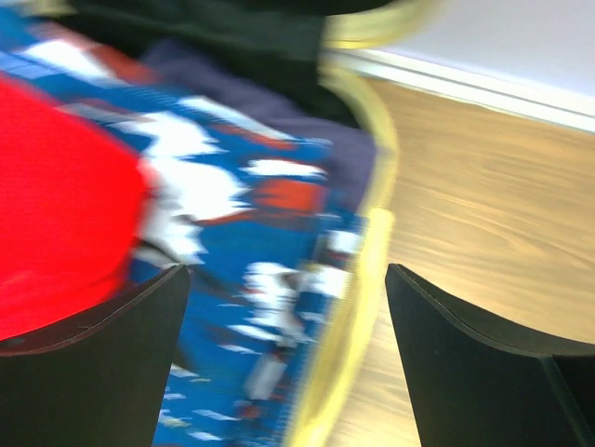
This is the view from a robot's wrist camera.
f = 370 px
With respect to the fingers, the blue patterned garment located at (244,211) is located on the left.
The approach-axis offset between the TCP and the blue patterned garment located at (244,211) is 0.065 meters.
